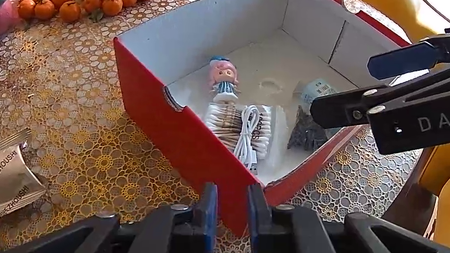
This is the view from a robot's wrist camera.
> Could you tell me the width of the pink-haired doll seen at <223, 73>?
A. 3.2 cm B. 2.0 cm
A
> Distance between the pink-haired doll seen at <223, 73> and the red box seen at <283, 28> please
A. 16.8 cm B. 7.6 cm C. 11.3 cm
A
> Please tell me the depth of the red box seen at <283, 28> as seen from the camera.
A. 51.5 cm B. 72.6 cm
A
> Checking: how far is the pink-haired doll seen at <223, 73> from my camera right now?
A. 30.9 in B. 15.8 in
B
